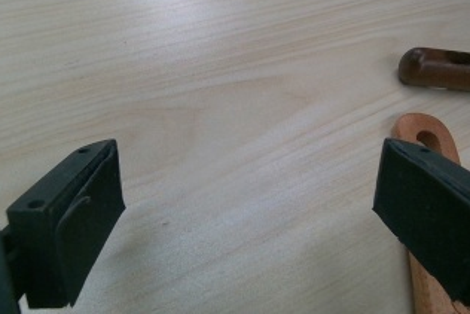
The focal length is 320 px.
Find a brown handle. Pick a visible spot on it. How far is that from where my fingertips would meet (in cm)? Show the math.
Where the fingertips would meet: at (244, 157), depth ≈ 11.4 cm
Brown handle: at (433, 67), depth ≈ 15.7 cm
Forward = object depth - fingertip depth = 15.7 - 11.4 = 4.3 cm
Right of the fingertips ≈ 9.6 cm
Down from the fingertips ≈ -4.1 cm
Straight-line distance = √(forward² + right² + down²) = √(4.3² + 9.6² + (-4.1)²) = 11.3 cm
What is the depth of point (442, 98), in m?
0.164
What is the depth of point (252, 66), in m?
0.167
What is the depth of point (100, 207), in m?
0.083
